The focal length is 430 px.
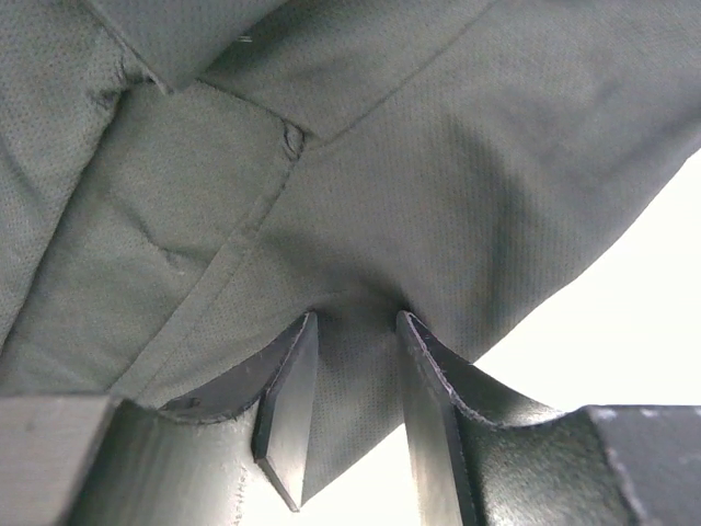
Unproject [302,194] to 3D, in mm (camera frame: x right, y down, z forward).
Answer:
(-16, -22, 125)

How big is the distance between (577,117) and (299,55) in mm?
77

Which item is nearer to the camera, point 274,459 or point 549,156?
point 274,459

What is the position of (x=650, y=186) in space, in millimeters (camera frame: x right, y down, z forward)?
(87, -25, 127)

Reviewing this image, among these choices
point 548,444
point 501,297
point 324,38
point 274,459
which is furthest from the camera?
point 501,297

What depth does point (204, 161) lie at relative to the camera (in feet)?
0.405

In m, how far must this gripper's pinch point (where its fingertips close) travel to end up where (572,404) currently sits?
0.094

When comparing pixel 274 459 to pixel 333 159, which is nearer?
pixel 274 459

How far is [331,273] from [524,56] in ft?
0.266

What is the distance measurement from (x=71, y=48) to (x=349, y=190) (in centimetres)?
7.7

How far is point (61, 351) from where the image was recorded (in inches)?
5.95

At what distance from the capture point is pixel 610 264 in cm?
14.3

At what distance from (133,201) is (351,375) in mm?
90

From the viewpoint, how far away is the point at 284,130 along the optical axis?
11.8 centimetres

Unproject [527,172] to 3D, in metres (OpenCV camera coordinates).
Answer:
(0.047, -0.027, 0.120)

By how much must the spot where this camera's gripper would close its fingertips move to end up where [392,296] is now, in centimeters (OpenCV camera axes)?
(1.2, -0.9, -0.9)

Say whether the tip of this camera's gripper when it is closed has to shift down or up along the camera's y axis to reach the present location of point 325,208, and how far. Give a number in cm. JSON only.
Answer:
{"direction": "up", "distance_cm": 3.6}

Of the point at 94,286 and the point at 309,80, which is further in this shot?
the point at 94,286

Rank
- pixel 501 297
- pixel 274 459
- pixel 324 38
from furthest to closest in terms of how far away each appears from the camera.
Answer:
pixel 501 297
pixel 324 38
pixel 274 459

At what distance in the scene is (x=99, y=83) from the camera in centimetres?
10.6

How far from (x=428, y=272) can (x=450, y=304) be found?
0.046 feet

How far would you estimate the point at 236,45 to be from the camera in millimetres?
106

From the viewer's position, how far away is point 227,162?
0.124 metres

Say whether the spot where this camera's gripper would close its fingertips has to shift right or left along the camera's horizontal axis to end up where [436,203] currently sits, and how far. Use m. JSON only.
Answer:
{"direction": "right", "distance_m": 0.024}

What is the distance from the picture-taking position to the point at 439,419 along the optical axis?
7.3 centimetres

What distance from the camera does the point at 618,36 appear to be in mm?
110

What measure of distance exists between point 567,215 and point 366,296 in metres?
0.066
